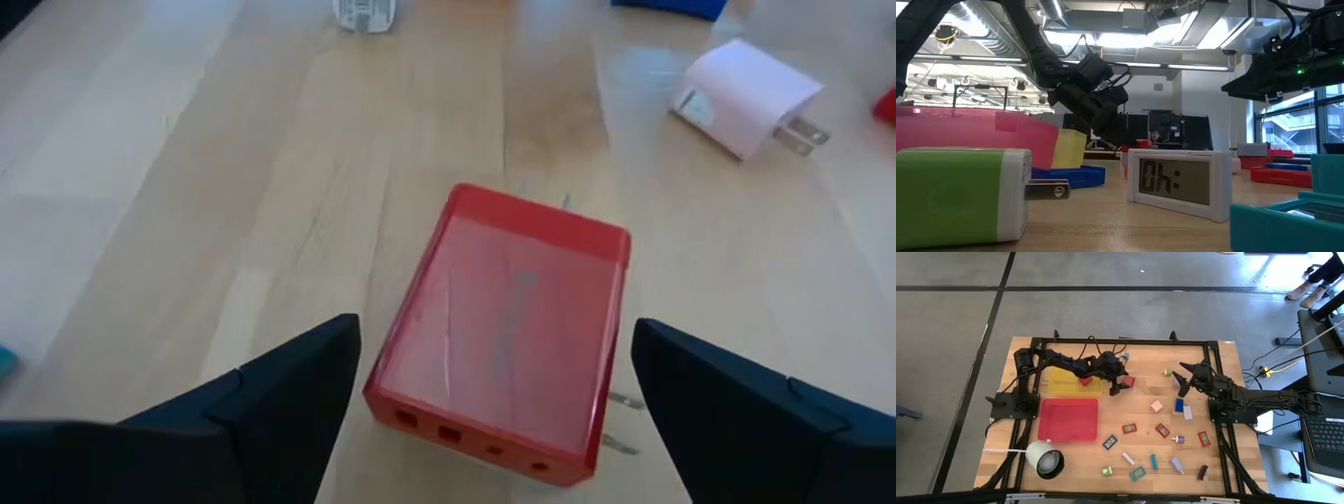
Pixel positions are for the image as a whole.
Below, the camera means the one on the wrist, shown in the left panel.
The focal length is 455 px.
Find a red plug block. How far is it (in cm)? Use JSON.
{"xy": [505, 336], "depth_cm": 9.1}
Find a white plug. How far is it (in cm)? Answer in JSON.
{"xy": [740, 96], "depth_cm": 18.7}
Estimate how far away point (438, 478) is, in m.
0.124
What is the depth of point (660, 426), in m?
0.095
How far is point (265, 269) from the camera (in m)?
0.157
